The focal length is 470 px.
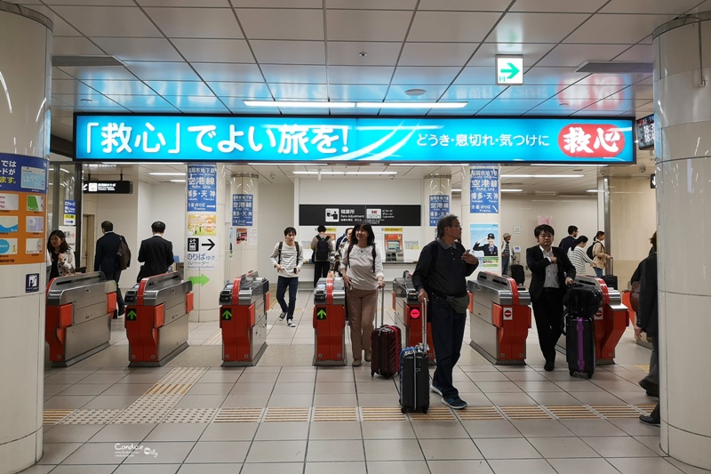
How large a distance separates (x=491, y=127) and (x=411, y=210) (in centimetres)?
826

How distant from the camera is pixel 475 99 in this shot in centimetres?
555

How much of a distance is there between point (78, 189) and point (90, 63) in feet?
14.5

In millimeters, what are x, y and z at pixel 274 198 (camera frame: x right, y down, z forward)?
(-2522, -1185, 14602)

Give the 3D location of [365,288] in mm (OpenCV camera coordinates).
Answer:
(116, 585, 5340)

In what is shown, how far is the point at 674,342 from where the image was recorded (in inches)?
126

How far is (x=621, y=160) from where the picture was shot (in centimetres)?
512

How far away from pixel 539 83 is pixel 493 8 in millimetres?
1868

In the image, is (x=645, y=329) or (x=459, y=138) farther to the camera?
(x=459, y=138)

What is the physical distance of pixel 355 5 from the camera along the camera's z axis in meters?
3.38

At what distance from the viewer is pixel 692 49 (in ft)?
10.5

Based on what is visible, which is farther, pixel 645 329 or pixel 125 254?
pixel 125 254

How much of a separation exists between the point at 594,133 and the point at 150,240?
6.23 metres

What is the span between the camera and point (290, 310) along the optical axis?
25.8ft

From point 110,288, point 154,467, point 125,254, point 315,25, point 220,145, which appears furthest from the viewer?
point 125,254

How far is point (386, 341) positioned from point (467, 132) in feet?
7.86

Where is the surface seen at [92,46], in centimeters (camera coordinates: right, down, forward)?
(-233, -169, 418)

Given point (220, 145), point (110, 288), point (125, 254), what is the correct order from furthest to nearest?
point (125, 254), point (110, 288), point (220, 145)

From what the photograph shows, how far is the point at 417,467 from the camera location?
299 centimetres

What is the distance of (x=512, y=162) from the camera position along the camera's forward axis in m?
5.02

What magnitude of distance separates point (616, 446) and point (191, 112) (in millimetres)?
5804

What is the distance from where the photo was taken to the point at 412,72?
4.68m

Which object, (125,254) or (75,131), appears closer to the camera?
(75,131)
